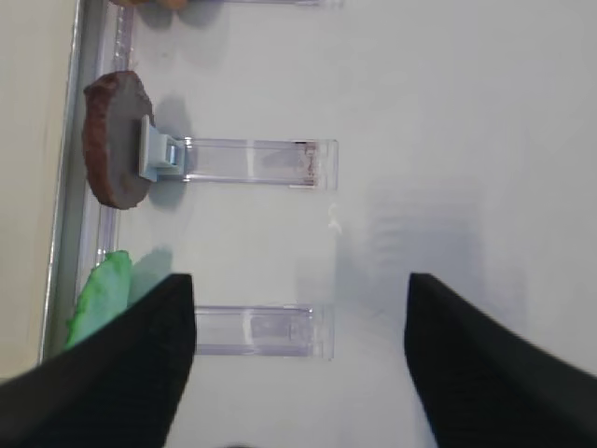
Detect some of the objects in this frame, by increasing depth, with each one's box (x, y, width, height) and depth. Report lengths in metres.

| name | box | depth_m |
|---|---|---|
| brown toy steak | [82, 71, 72, 139] | 0.272 |
| clear plastic rail | [195, 305, 139, 54] | 0.341 |

